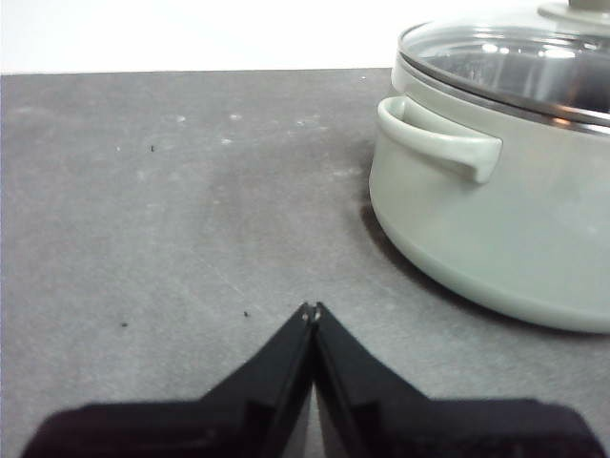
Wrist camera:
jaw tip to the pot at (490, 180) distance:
14cm
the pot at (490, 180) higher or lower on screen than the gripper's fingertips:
higher
